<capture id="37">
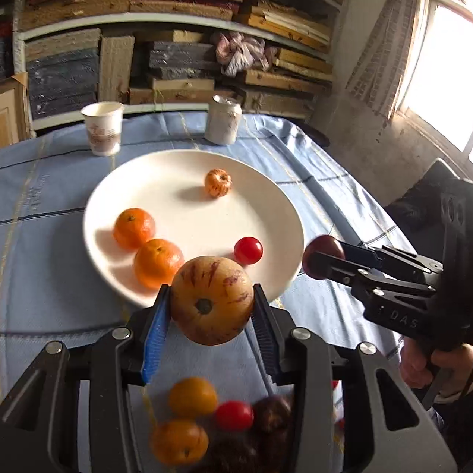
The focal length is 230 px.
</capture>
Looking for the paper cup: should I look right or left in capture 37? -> left
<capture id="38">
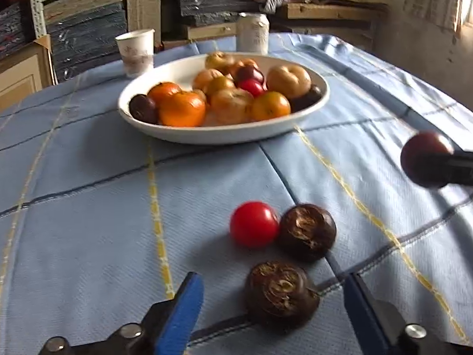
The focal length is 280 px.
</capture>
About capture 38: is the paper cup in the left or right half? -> left
